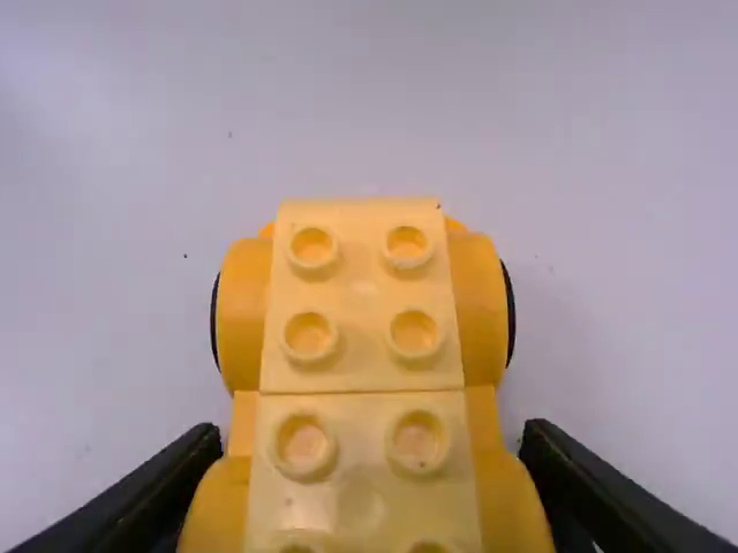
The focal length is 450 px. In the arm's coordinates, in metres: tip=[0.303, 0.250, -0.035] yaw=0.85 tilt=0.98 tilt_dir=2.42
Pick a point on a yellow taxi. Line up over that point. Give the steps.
Yellow taxi: at (363, 304)
Going straight down, the gripper lands at: (373, 447)
Error right in the picture ≈ -0.002 m
Error up in the picture ≈ 0.016 m
Picture right, in the arm's axes = (cos(yaw), sin(yaw)) = (cos(0.85), sin(0.85)) = (0.660, 0.751)
Picture up, in the arm's axes = (-sin(yaw), cos(yaw)) = (-0.751, 0.660)
Move = error right * picture right + error up * picture up = -0.002 * (0.660, 0.751) + 0.016 * (-0.751, 0.660) = (-0.013, 0.009) m
Goal = tip + move = (0.303, 0.250) + (-0.013, 0.009) = (0.290, 0.259) m
Distance to move = sqrt((-0.013)^2 + 0.009^2) = 0.016 m
Already lined up (within 0.02 m)? 0.016 < 0.02, so yes
